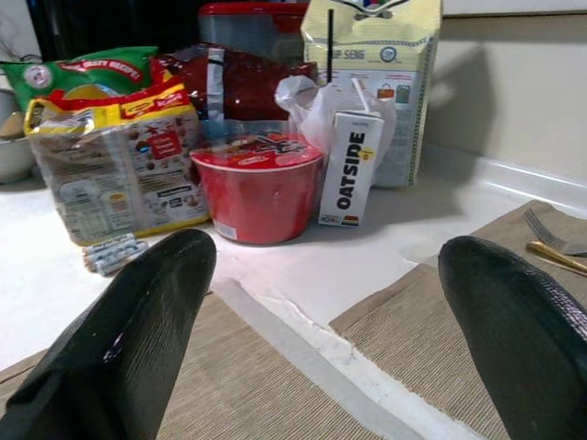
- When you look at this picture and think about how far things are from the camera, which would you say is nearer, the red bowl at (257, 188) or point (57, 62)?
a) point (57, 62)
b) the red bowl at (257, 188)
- b) the red bowl at (257, 188)
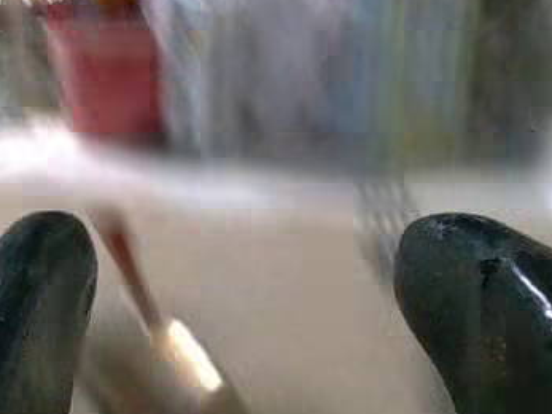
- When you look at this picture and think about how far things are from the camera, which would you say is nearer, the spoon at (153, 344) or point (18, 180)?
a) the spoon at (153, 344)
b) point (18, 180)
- a) the spoon at (153, 344)
